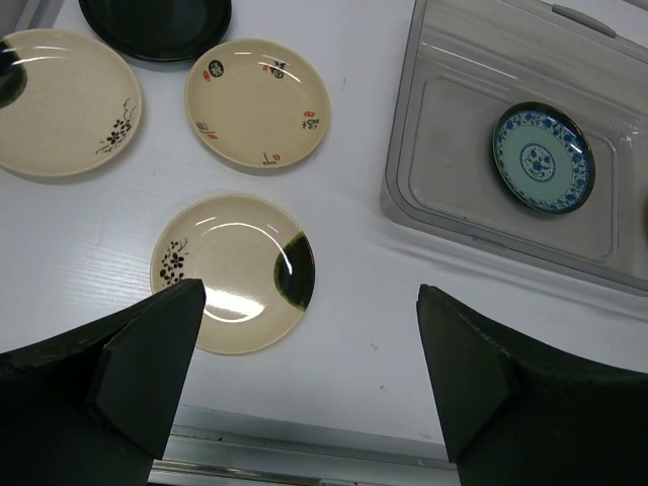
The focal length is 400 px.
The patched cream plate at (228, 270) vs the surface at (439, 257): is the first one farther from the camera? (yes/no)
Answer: No.
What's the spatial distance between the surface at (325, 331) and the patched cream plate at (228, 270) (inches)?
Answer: 4.4 in.
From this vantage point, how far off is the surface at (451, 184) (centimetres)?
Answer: 47.1 cm.
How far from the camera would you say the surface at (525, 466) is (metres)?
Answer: 0.073 m.
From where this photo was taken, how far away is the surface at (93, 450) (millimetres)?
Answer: 81 mm.
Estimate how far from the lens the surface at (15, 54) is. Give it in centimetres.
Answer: 37.3 cm.
